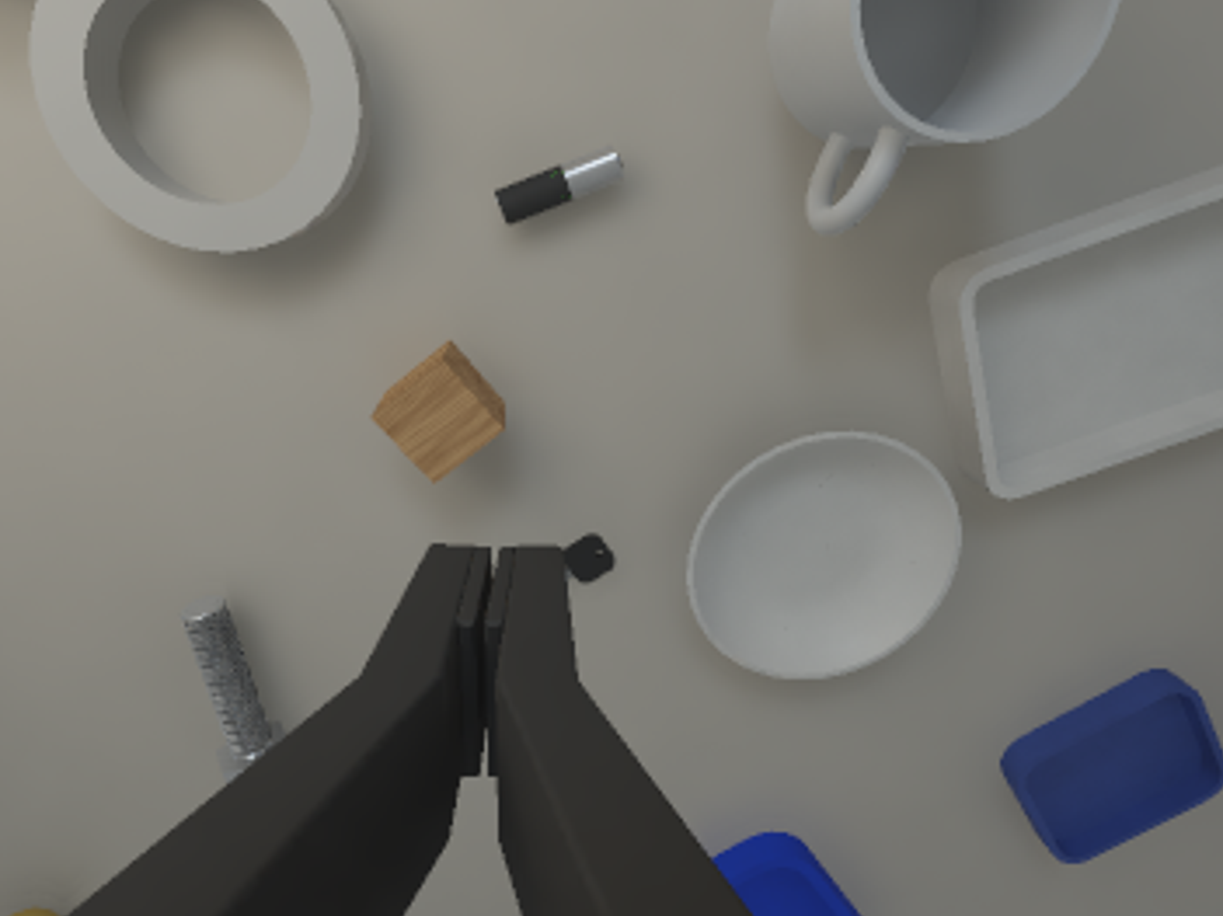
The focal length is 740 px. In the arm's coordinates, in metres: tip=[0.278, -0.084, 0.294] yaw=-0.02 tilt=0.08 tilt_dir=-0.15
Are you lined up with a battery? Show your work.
Battery: pixel (559, 186)
Spot straight below the gripper: (508, 322)
Offset right in the image ~ 0.020 m
Offset up in the image ~ 0.056 m
Image right, in the arm's axes = (cos(yaw), sin(yaw)) = (cos(-0.02), sin(-0.02)) = (1.000, -0.020)
Image up, in the arm's axes = (-sin(yaw), cos(yaw)) = (0.020, 1.000)
Move = offset right * image right + offset up * image up = 0.020 * (1.000, -0.020) + 0.056 * (0.020, 1.000) = (0.021, 0.056) m
Goal = tip + move = (0.278, -0.084) + (0.021, 0.056) = (0.299, -0.028) m
Distance to move = sqrt(0.021**2 + 0.056**2) = 0.060 m
Lined up (within 0.02 m)? 0.060 >= 0.02, so no
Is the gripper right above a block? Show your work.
Block: pixel (440, 412)
Spot straight below the gripper: (508, 322)
Offset right in the image ~ -0.026 m
Offset up in the image ~ -0.030 m
Image right, in the arm's axes = (cos(yaw), sin(yaw)) = (cos(-0.02), sin(-0.02)) = (1.000, -0.020)
Image up, in the arm's axes = (-sin(yaw), cos(yaw)) = (0.020, 1.000)
Move = offset right * image right + offset up * image up = -0.026 * (1.000, -0.020) + (-0.030) * (0.020, 1.000) = (-0.027, -0.029) m
Goal = tip + move = (0.278, -0.084) + (-0.027, -0.029) = (0.251, -0.113) m
Distance to move = sqrt((-0.027)**2 + (-0.029)**2) = 0.040 m
Lined up (within 0.02 m)? 0.040 >= 0.02, so no
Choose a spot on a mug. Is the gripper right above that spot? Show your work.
Mug: pixel (949, 1)
Spot straight below the gripper: (508, 322)
Offset right in the image ~ 0.171 m
Offset up in the image ~ 0.127 m
Image right, in the arm's axes = (cos(yaw), sin(yaw)) = (cos(-0.02), sin(-0.02)) = (1.000, -0.020)
Image up, in the arm's axes = (-sin(yaw), cos(yaw)) = (0.020, 1.000)
Move = offset right * image right + offset up * image up = 0.171 * (1.000, -0.020) + 0.127 * (0.020, 1.000) = (0.174, 0.124) m
Goal = tip + move = (0.278, -0.084) + (0.174, 0.124) = (0.452, 0.040) m
Distance to move = sqrt(0.174**2 + 0.124**2) = 0.214 m
Lined up (within 0.02 m)? 0.214 >= 0.02, so no
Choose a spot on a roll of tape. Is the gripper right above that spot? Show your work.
Roll of tape: pixel (92, 50)
Spot straight below the gripper: (508, 322)
Offset right in the image ~ -0.143 m
Offset up in the image ~ 0.096 m
Image right, in the arm's axes = (cos(yaw), sin(yaw)) = (cos(-0.02), sin(-0.02)) = (1.000, -0.020)
Image up, in the arm's axes = (-sin(yaw), cos(yaw)) = (0.020, 1.000)
Move = offset right * image right + offset up * image up = -0.143 * (1.000, -0.020) + 0.096 * (0.020, 1.000) = (-0.141, 0.099) m
Goal = tip + move = (0.278, -0.084) + (-0.141, 0.099) = (0.137, 0.015) m
Distance to move = sqrt((-0.141)**2 + 0.099**2) = 0.172 m
Lined up (within 0.02 m)? 0.172 >= 0.02, so no
